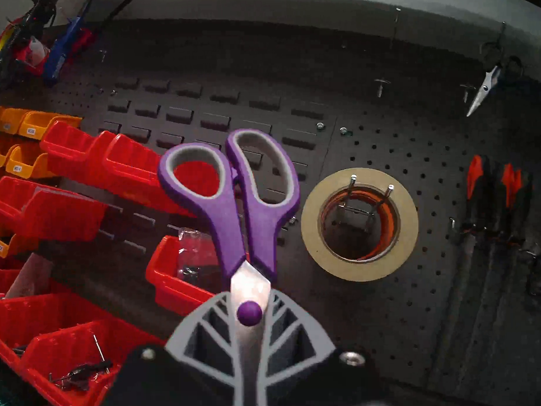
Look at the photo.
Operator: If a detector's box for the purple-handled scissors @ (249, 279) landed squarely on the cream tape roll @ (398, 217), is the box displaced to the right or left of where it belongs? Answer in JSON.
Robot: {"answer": "right"}
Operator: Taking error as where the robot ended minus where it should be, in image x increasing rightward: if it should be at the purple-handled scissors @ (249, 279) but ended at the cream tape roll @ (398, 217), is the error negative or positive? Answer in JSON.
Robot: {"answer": "positive"}
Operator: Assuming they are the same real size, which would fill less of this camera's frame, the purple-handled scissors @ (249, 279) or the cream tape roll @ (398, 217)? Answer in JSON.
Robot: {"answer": "the cream tape roll"}
